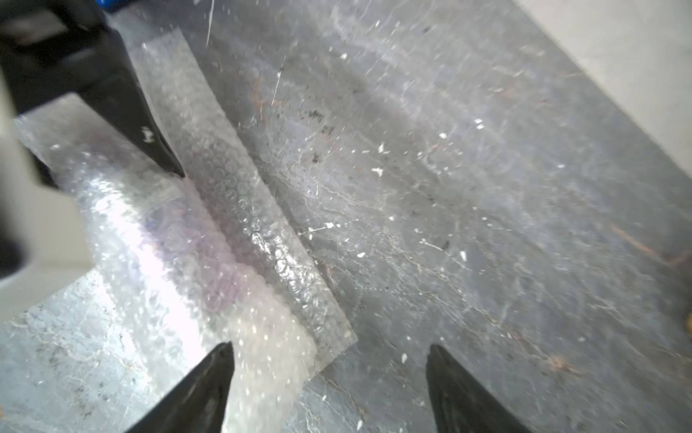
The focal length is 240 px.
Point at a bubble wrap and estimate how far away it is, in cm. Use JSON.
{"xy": [205, 143], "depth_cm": 21.7}
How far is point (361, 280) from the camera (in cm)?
21.0
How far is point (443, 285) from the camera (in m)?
0.223
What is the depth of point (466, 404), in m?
0.072
